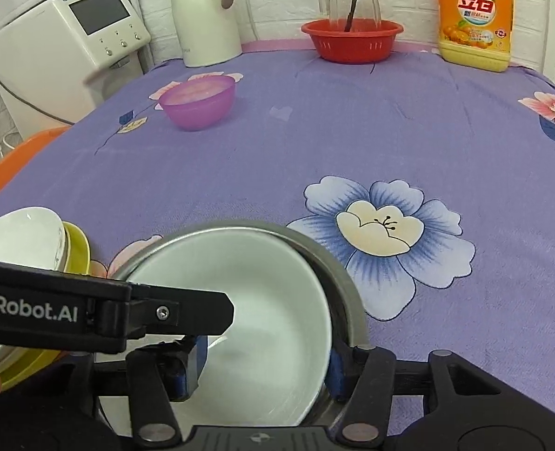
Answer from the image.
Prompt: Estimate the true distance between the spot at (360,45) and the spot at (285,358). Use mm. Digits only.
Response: 531

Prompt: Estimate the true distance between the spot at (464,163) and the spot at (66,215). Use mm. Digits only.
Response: 403

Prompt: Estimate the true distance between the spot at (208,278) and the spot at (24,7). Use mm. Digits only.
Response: 876

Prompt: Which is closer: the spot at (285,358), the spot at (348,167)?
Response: spot at (285,358)

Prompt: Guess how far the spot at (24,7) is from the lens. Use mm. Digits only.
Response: 536

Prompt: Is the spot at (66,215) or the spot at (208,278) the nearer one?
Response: spot at (208,278)

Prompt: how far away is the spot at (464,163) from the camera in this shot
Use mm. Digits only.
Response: 292

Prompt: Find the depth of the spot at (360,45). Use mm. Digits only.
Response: 505

